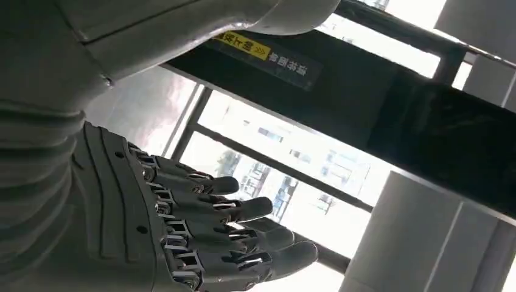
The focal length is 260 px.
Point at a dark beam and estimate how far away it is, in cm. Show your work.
Position in the image: (365, 91)
Edges: (340, 140), (377, 55)
Size in pixels = √((377 − 340)² + (140 − 55)²) = 93 px
True size ≈ 14.0 cm
Depth = focal length × true size ÷ size in pixels = 260 × 14.0 ÷ 93 = 39.1 cm
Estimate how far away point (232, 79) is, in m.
0.406
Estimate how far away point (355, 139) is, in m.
0.388
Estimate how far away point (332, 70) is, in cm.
39.6
